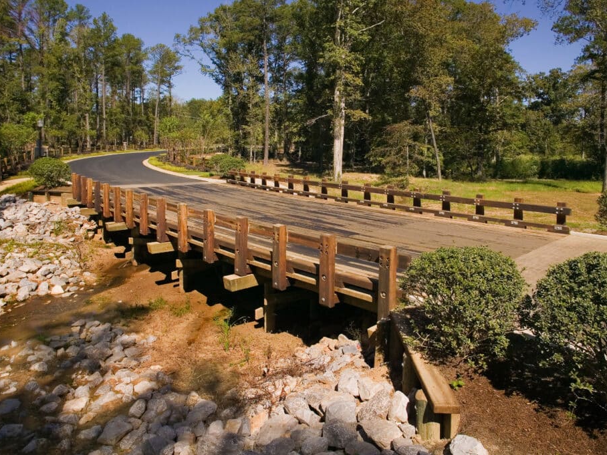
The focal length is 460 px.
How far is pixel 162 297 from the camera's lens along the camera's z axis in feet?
39.3

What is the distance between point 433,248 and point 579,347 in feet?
20.1

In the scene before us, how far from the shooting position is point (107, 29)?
60856 mm

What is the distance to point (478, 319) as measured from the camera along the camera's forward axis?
472cm

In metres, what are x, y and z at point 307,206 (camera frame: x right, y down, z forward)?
(0.13, -0.78, 16.84)

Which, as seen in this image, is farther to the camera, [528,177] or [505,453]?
[528,177]

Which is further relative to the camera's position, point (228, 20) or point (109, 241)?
point (228, 20)

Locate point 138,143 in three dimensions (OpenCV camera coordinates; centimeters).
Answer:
(-2556, -1296, 7069)

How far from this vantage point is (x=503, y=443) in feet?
13.2

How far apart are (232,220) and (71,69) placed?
54990 millimetres

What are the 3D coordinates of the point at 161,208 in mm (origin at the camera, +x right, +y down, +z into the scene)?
(-3596, -474, 11553)

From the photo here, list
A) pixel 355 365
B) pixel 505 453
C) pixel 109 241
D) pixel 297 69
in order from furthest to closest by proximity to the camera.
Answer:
pixel 297 69 > pixel 109 241 > pixel 355 365 > pixel 505 453

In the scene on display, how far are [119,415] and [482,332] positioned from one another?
505 cm

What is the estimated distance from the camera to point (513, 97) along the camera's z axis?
129 feet

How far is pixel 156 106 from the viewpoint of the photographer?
245 feet

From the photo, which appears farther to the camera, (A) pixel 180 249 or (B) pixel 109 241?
(B) pixel 109 241

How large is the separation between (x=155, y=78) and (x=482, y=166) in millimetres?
53247

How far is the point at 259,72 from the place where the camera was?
46083mm

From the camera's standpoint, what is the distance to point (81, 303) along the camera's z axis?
11751mm

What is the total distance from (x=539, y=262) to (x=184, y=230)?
7.57m

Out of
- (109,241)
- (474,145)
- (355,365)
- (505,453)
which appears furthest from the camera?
(474,145)

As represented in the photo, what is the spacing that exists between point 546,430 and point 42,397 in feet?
23.3

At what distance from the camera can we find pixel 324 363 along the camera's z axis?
7.03 meters
